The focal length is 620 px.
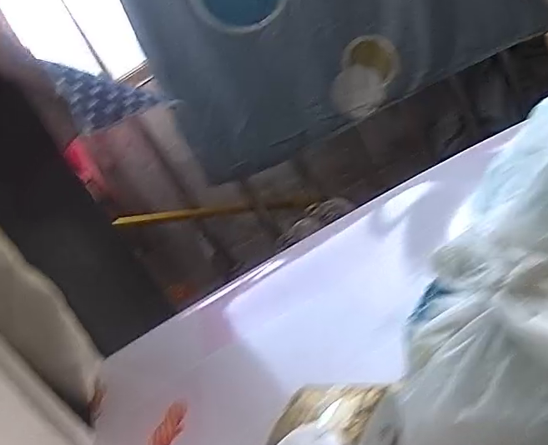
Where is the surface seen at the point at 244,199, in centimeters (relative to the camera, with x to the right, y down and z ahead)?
(-7.9, -6.2, 168.5)

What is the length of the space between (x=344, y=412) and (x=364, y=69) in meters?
1.244

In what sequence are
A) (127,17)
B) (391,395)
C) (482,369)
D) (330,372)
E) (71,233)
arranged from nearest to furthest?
(482,369) → (391,395) → (330,372) → (71,233) → (127,17)

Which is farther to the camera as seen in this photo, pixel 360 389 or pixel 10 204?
pixel 10 204

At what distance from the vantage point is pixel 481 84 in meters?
1.557

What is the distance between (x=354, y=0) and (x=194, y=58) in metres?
0.398

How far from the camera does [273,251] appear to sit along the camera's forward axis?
5.600ft

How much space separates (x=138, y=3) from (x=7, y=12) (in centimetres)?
42.5

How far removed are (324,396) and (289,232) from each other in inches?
48.95

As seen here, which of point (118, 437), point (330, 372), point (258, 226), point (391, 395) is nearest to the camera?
point (391, 395)

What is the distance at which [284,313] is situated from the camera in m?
0.572

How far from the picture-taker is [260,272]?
66.9 cm

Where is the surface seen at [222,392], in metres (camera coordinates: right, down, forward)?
(-0.047, 0.145, 0.523)

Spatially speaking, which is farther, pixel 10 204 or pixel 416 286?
pixel 10 204

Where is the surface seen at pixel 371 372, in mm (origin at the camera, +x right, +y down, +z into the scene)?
(70, 108, 437)

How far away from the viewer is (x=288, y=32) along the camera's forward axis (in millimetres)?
1453

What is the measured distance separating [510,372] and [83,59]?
5.028ft

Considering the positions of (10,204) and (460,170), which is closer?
(460,170)

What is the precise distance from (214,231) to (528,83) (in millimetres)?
933

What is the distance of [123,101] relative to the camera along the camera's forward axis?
3.151 ft

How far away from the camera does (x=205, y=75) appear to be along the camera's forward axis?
1.490 meters

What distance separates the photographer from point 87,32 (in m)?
1.543

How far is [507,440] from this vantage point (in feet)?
0.850
